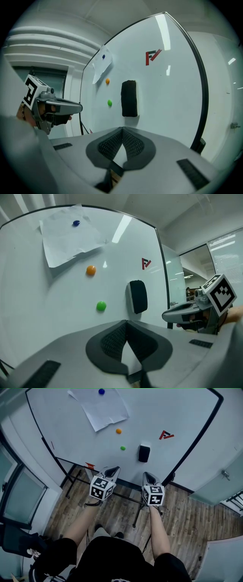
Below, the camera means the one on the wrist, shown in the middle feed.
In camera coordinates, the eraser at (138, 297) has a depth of 23.5cm.
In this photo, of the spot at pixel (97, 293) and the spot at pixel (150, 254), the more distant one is the spot at pixel (150, 254).
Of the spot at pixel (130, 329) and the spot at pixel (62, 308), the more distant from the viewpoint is the spot at pixel (62, 308).
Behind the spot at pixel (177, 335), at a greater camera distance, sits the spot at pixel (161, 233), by 167.1cm.
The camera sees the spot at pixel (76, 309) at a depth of 19.9cm.
